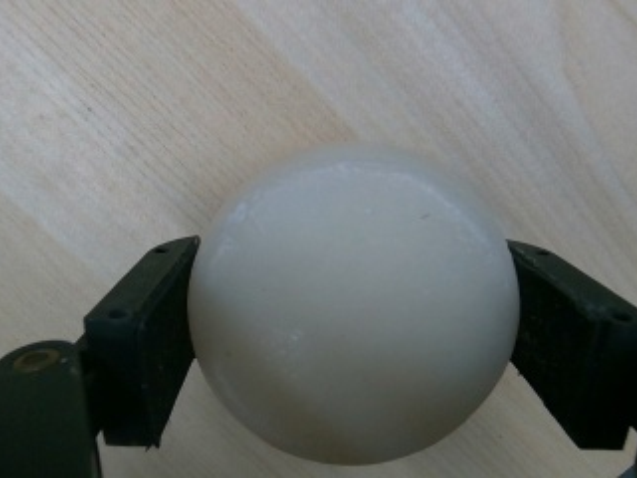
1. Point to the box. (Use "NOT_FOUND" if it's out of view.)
NOT_FOUND
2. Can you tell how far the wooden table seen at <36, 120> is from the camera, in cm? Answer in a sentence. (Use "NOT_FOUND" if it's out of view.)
Along the camera's viewing axis, the wooden table seen at <36, 120> is 11.5 centimetres out.
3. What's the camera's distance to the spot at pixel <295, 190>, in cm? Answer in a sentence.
The camera sees the spot at pixel <295, 190> at a depth of 7.5 centimetres.
